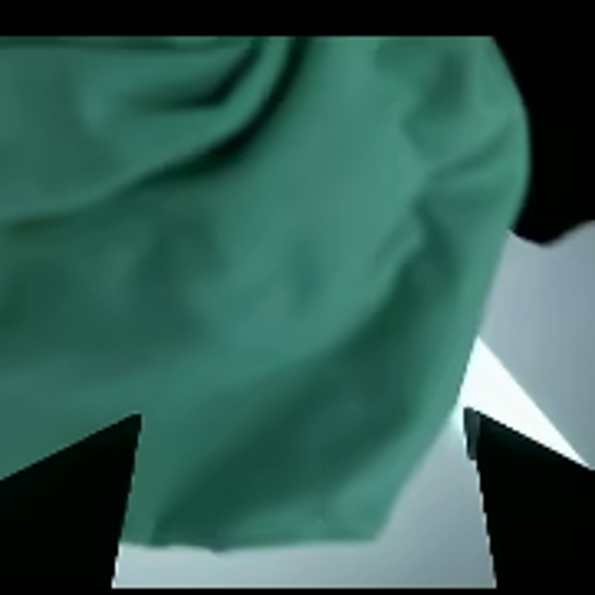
Question: How much farther off is the spot at x=570, y=264 than the spot at x=235, y=205?
[1] 9.1 cm [2] 2.6 cm [3] 16.9 cm [4] 4.9 cm
Answer: [4] 4.9 cm

Question: From the camera, how far is the spot at x=274, y=136?
[1] 120.3 cm [2] 56.6 cm [3] 26.6 cm
Answer: [3] 26.6 cm

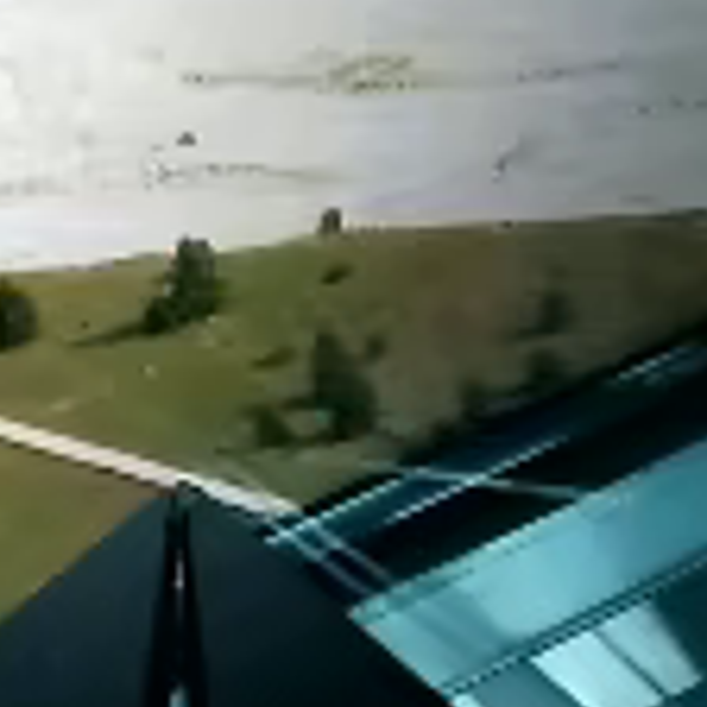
Question: From the camera, how far is the spot at x=647, y=22?
[1] 17.0 cm [2] 45.8 cm [3] 27.9 cm
Answer: [2] 45.8 cm

